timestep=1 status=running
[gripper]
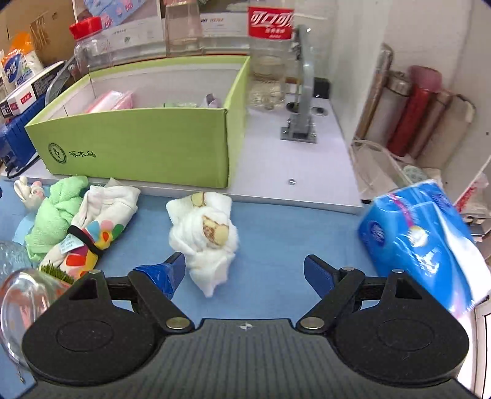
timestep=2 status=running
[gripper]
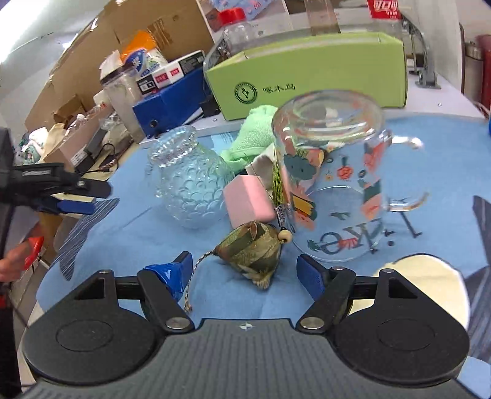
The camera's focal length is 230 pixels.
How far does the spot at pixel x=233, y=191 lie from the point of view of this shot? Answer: 19.0 cm
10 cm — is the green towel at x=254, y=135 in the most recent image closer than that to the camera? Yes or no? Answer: no
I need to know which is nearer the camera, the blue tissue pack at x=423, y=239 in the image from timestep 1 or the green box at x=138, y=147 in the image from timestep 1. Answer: the blue tissue pack
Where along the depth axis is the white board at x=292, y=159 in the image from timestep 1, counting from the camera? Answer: 25.8 cm
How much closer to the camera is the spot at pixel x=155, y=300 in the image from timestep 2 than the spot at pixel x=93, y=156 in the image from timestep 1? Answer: 14.1 cm
